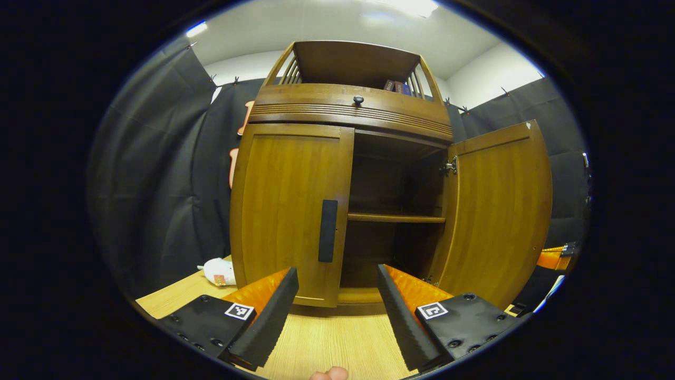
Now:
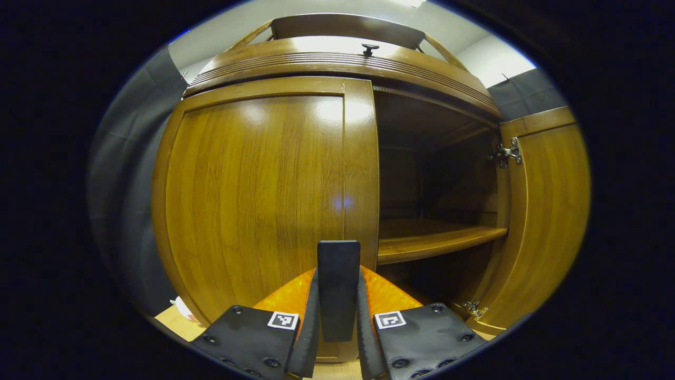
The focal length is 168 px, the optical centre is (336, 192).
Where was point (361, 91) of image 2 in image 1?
[348, 135]
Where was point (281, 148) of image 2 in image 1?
[311, 163]
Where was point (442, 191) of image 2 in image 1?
[415, 192]
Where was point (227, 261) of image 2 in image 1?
[277, 212]
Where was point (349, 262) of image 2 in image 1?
[333, 210]
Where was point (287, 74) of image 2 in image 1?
[313, 123]
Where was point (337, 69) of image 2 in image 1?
[338, 122]
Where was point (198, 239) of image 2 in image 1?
[263, 202]
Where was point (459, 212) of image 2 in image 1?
[423, 207]
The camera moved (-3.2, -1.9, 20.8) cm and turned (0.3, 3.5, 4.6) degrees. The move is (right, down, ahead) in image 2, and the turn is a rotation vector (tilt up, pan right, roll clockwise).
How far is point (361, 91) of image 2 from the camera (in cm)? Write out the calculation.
Match in image 1: (348, 135)
Lens distortion: too large to triangulate
Depth by eye: about 14.7 cm
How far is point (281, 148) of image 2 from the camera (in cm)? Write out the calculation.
Match in image 1: (311, 163)
Lens distortion: too large to triangulate
Depth by eye: about 14.0 cm
